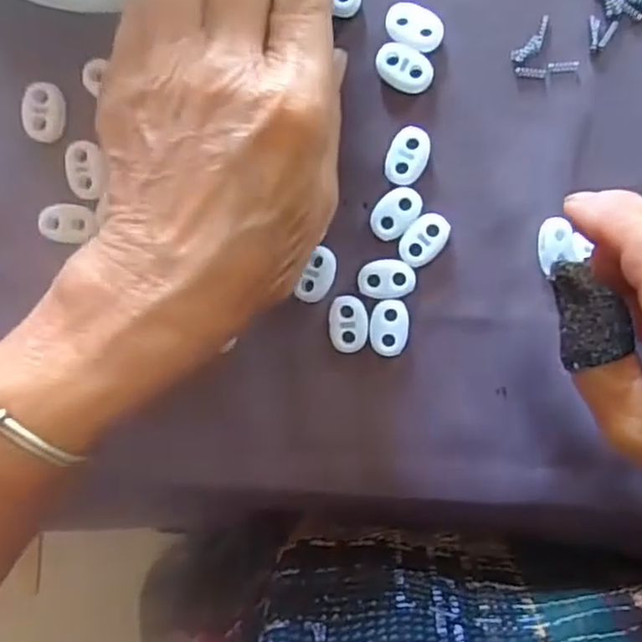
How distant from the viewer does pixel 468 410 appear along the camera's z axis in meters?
0.266

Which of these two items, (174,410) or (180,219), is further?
(174,410)

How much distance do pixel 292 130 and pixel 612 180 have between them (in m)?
0.128

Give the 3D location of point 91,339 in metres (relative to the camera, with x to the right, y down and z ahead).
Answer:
(-0.068, 0.006, 0.218)

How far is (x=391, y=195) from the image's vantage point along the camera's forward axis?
0.859 ft

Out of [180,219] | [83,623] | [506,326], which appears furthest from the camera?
[83,623]

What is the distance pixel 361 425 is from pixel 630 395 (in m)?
0.123

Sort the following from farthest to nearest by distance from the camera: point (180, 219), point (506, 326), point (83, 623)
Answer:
point (83, 623), point (506, 326), point (180, 219)

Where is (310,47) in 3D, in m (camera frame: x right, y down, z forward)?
(-0.002, -0.086, 0.216)

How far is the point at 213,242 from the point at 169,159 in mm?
28

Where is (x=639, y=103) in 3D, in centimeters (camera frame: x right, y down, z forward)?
(12.6, -8.6, 24.4)

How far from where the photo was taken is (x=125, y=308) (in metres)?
0.216

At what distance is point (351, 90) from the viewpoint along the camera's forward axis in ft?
0.873

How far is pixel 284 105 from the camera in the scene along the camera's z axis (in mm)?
204

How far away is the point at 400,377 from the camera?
27.1cm

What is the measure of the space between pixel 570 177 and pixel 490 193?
3.2 centimetres

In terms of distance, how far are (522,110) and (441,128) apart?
0.033 m

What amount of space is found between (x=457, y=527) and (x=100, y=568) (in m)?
0.377

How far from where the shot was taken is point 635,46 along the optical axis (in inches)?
9.61

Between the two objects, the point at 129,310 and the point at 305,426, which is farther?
the point at 305,426

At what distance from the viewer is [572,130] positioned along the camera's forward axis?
0.249 metres

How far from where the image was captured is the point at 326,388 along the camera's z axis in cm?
27.6
